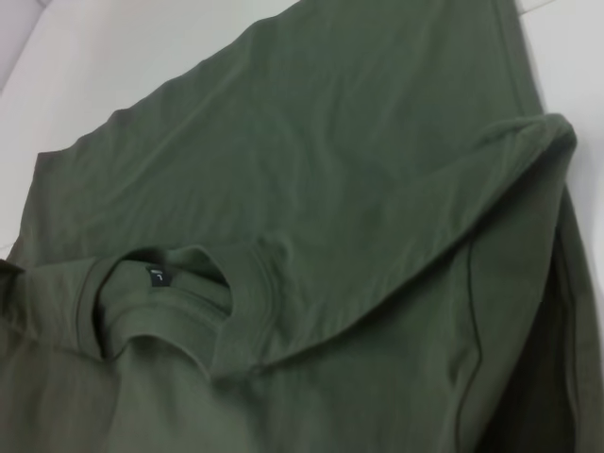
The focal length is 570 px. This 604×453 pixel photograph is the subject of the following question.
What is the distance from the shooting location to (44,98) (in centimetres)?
81.0

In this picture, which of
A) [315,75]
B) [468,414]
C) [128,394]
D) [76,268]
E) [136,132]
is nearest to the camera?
[468,414]

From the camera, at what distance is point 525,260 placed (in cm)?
24.5

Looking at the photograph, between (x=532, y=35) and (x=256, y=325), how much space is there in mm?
216

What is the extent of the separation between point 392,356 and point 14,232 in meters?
0.52

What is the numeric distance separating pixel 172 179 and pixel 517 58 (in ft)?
0.90

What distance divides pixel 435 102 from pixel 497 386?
167mm

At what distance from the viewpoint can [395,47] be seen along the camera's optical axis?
0.37 m

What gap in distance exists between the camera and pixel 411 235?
0.917ft

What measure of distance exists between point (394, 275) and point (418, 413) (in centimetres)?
6.6

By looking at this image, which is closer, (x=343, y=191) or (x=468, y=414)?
(x=468, y=414)

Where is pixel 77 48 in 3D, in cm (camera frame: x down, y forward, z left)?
(-26.1, 83.1, 33.0)

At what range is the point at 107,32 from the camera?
786 millimetres

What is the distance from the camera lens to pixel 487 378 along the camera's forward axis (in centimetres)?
22.7

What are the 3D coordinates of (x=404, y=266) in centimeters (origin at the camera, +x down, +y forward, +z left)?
(1.8, 27.2, -4.6)

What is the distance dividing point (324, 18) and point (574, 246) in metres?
0.29

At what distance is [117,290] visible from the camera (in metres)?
0.42

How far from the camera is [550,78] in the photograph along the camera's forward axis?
0.940 feet

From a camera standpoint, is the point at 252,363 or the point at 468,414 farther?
the point at 252,363

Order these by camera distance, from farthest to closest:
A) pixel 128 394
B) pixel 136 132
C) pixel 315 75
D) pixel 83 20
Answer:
1. pixel 83 20
2. pixel 136 132
3. pixel 315 75
4. pixel 128 394

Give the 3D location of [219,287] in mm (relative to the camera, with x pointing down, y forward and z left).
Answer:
(36, 353, 54)

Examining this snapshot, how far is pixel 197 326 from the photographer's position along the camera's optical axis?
1.136ft

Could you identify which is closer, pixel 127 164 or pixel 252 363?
pixel 252 363
